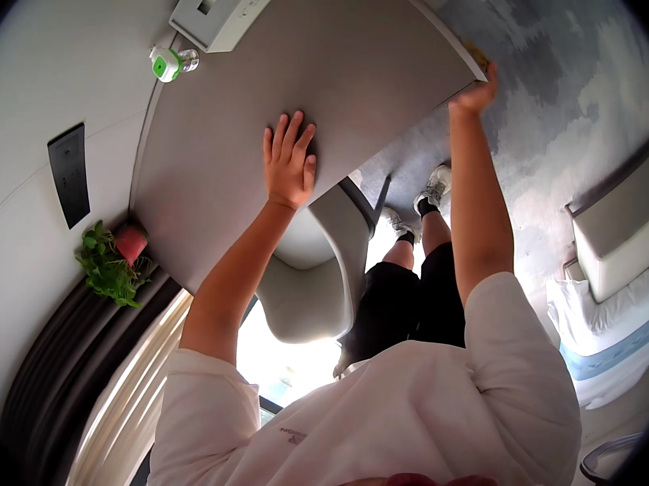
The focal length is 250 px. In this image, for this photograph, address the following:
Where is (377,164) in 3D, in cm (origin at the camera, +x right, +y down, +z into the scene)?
(25.8, -37.8, 114.2)

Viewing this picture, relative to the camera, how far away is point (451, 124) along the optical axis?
344 mm

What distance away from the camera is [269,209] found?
0.431 m

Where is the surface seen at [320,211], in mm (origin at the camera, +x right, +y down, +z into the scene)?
(-9, -82, 644)

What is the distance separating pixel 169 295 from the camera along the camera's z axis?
1.037 metres

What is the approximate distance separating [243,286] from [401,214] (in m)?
1.097

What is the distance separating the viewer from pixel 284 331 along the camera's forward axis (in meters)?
0.943

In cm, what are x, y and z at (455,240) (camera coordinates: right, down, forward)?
(19.5, -0.2, 33.5)

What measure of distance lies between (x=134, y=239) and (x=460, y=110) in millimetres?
1080

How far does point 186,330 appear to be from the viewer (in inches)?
11.63

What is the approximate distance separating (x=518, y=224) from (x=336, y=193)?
3.566 ft

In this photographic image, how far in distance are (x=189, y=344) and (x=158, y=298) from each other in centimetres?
88.0

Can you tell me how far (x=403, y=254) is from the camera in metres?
1.022

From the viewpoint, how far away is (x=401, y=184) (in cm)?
115.2

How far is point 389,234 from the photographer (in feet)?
4.007

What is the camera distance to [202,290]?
1.030 ft

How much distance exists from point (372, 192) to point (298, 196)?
2.799 feet

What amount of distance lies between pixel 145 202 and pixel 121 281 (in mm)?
287

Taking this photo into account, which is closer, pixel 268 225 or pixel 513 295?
pixel 513 295
